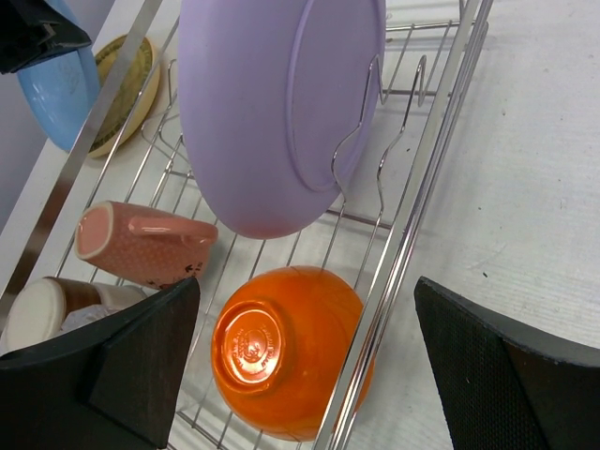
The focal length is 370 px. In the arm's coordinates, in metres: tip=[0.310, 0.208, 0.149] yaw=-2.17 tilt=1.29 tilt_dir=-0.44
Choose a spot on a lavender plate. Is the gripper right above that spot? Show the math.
Lavender plate: pixel (274, 72)
Going straight down, the gripper lands at: (397, 316)
Error right in the image ≈ 0.004 m
Error up in the image ≈ 0.076 m
Image right, in the arm's axes = (cos(yaw), sin(yaw)) = (cos(-2.17), sin(-2.17)) = (-0.564, -0.826)
Image up, in the arm's axes = (-sin(yaw), cos(yaw)) = (0.826, -0.564)
Move = error right * image right + error up * image up = 0.004 * (-0.564, -0.826) + 0.076 * (0.826, -0.564) = (0.061, -0.046) m
Goal = tip + move = (0.310, 0.208) + (0.061, -0.046) = (0.371, 0.162) m
Distance to move = sqrt(0.061^2 + (-0.046)^2) = 0.076 m
Lined up (within 0.02 m)? 0.076 >= 0.02, so no
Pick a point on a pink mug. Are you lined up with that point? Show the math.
Pink mug: pixel (151, 247)
Going straight down, the gripper lands at: (397, 316)
Error right in the image ≈ -0.158 m
Error up in the image ≈ 0.051 m
Image right, in the arm's axes = (cos(yaw), sin(yaw)) = (cos(-2.17), sin(-2.17)) = (-0.564, -0.826)
Image up, in the arm's axes = (-sin(yaw), cos(yaw)) = (0.826, -0.564)
Move = error right * image right + error up * image up = -0.158 * (-0.564, -0.826) + 0.051 * (0.826, -0.564) = (0.131, 0.102) m
Goal = tip + move = (0.310, 0.208) + (0.131, 0.102) = (0.441, 0.310) m
Distance to move = sqrt(0.131^2 + 0.102^2) = 0.166 m
Lined up (within 0.02 m)? 0.166 >= 0.02, so no
